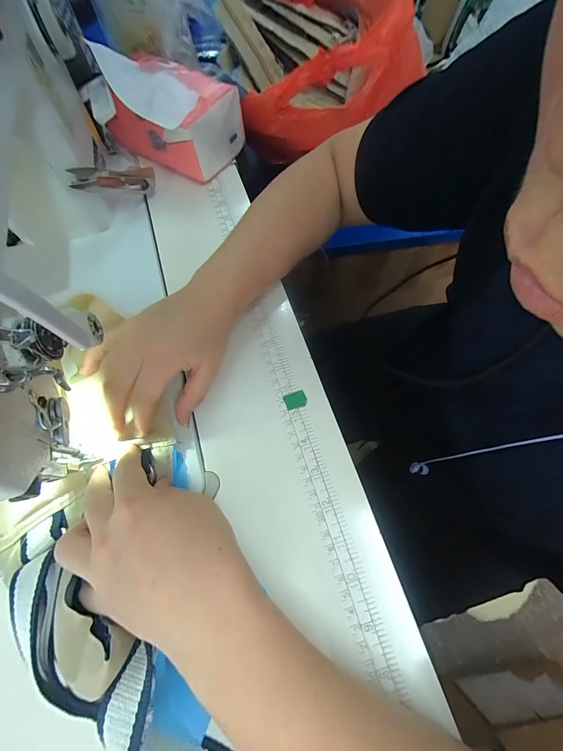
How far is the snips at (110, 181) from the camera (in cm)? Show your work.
Edge pixels: (66, 171), (154, 176)
True size ≈ 9.5 cm
Size in the image = √((154 - 66)² + (176 - 171)²) = 88 px
Focal length ≈ 300 px
Depth = focal length · true size / size in the image = 300 · 9.5 / 88 = 32.4 cm
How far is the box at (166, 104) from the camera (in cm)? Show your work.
Edge pixels: (86, 43), (241, 111)
True size ≈ 19.9 cm
Size in the image = √((241 - 86)² + (111 - 43)²) = 169 px
Depth = focal length · true size / size in the image = 300 · 19.9 / 169 = 35.3 cm
